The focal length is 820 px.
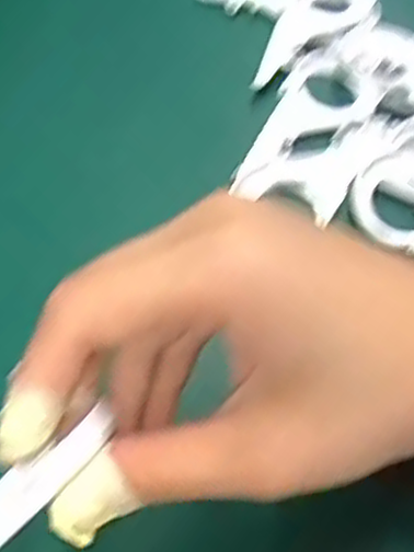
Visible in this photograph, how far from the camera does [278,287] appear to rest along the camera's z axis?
19.9cm

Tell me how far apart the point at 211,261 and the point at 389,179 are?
0.623 feet

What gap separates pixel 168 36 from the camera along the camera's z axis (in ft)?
1.41

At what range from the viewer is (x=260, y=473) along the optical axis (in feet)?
0.69

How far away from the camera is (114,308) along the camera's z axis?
0.662ft

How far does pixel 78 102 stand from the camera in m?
0.40

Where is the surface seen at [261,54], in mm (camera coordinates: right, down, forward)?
(28, -114, 411)

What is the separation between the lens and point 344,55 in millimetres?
416

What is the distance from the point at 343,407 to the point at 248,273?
4.2 centimetres

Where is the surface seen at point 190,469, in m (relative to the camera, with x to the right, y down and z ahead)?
(-0.004, 0.049, 0.213)

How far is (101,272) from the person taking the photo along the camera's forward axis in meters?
0.20

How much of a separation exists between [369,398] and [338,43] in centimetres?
26.2

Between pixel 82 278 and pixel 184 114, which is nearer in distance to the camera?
pixel 82 278

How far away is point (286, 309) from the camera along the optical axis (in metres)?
0.20

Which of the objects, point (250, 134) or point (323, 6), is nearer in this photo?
point (250, 134)

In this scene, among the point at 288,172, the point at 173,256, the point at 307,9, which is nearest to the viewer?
the point at 173,256

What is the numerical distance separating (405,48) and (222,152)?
12.1 cm

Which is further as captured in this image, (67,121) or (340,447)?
(67,121)

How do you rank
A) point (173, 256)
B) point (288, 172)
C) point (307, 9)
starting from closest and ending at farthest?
point (173, 256) → point (288, 172) → point (307, 9)

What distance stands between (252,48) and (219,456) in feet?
0.86

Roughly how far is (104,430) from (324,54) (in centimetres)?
26.7

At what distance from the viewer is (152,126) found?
38.8cm

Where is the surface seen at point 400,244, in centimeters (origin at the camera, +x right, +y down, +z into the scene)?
(8.5, -1.4, 35.7)
